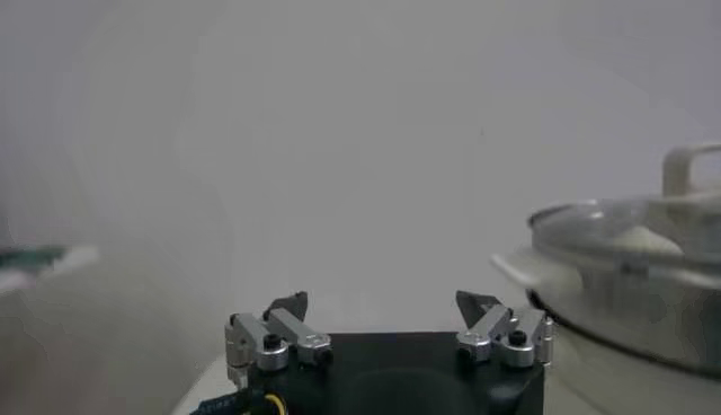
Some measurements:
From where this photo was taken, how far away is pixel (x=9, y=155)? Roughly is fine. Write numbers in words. fifty-seven centimetres
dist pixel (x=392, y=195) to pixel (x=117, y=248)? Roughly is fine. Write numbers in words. forty-five centimetres
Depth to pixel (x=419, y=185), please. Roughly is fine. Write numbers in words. fifty-nine centimetres
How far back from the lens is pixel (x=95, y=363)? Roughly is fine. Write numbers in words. sixty-one centimetres
